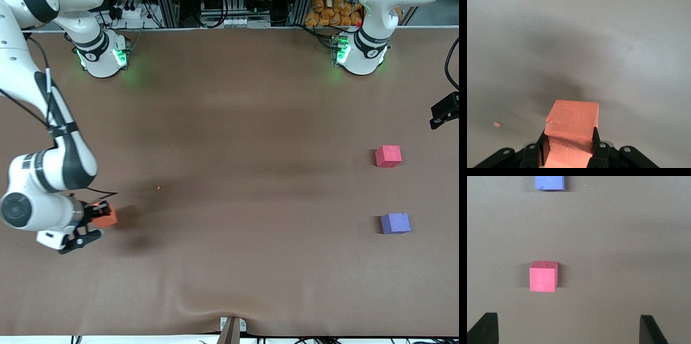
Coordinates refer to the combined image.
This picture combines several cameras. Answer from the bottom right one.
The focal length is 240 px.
The physical width of the red cube seen at (544,276) comes out to 7cm.
Between the red cube seen at (544,276) and the purple cube seen at (549,176), the distance is 23cm.
